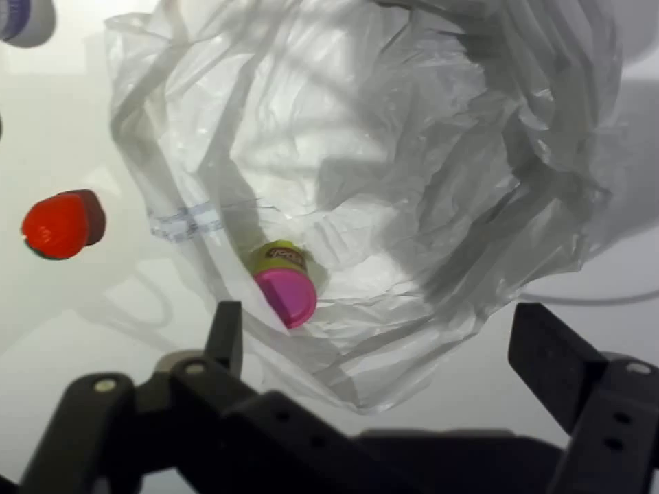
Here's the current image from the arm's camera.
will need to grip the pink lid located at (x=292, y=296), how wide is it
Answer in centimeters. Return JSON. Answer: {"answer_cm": 3.2}
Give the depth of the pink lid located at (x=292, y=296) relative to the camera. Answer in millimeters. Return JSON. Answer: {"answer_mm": 345}
